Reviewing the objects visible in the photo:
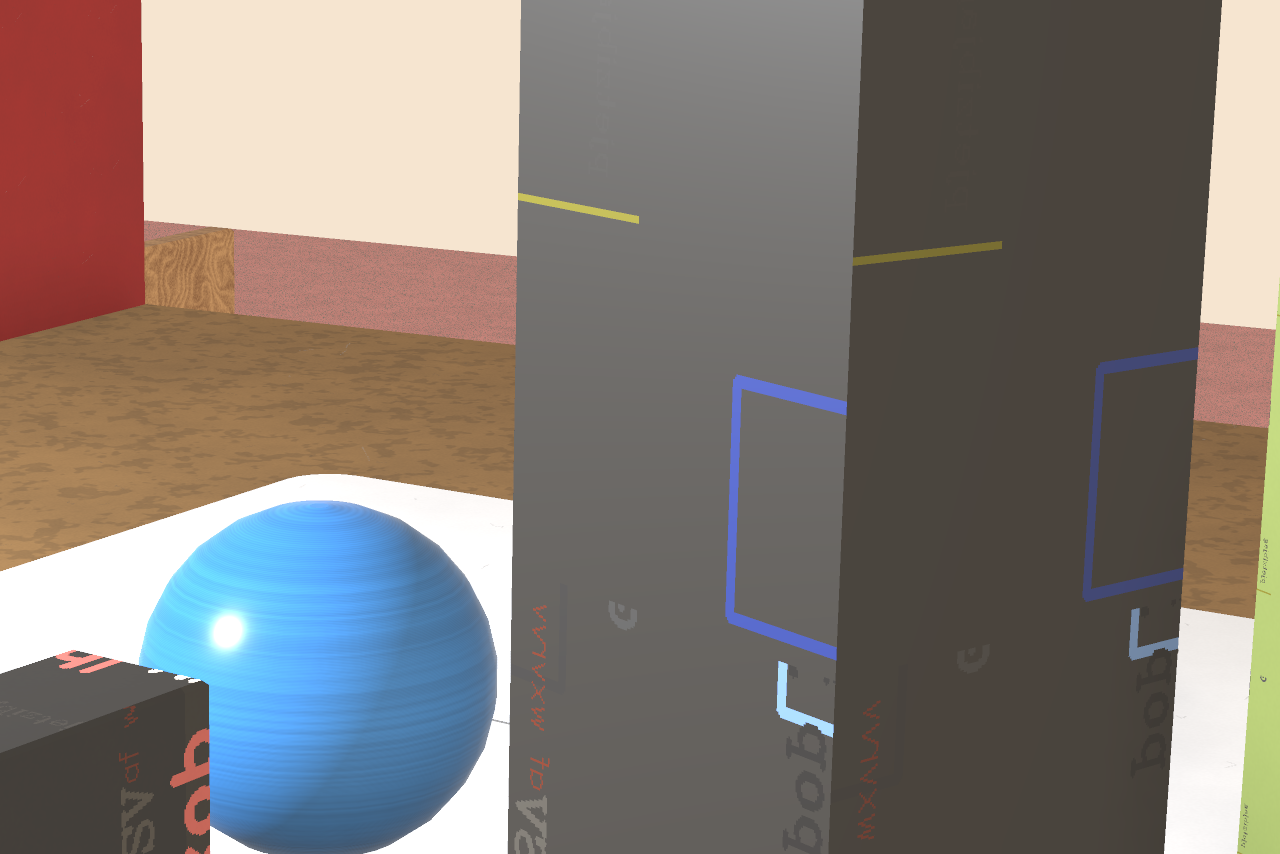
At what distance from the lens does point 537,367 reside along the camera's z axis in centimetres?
39.7

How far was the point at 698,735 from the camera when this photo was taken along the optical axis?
1.245ft

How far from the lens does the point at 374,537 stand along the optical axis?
541mm

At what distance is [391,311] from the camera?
495.0cm

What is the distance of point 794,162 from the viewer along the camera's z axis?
1.154ft

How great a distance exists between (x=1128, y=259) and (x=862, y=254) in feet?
0.164

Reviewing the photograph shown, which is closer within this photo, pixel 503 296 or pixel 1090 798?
pixel 1090 798

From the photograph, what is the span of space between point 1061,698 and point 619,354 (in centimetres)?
7.7

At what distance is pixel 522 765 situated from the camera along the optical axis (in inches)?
16.19

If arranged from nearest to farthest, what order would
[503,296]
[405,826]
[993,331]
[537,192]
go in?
1. [993,331]
2. [537,192]
3. [405,826]
4. [503,296]

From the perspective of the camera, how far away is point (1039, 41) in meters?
0.360

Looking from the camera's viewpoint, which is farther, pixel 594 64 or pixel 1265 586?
pixel 1265 586

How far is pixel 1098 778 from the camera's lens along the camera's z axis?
0.395 metres

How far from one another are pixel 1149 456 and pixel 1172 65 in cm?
5.4

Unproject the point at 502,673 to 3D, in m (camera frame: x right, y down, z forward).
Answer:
(-0.031, 0.056, 0.642)

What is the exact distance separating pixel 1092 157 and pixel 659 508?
74 mm

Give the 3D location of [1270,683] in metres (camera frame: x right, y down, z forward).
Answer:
(0.124, 0.051, 0.558)
